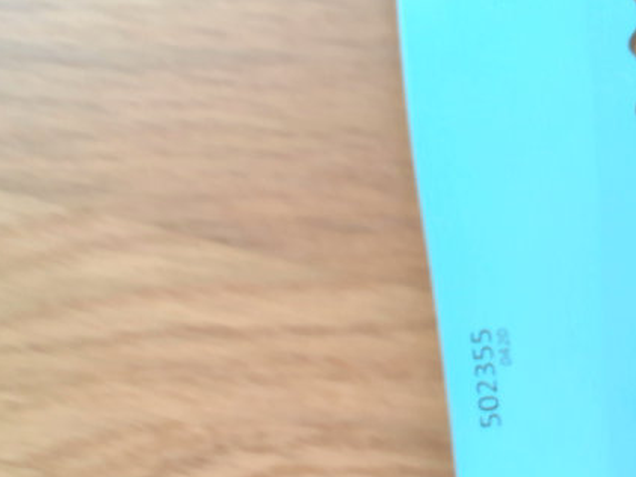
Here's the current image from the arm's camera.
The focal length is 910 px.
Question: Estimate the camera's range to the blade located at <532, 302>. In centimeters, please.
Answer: about 13.2 cm

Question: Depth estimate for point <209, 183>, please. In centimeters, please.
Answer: about 14.1 cm

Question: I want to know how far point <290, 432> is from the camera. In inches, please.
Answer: about 5.5 in

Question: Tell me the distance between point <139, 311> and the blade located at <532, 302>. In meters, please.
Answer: about 0.059 m

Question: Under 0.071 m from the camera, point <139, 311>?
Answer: no

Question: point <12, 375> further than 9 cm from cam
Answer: yes

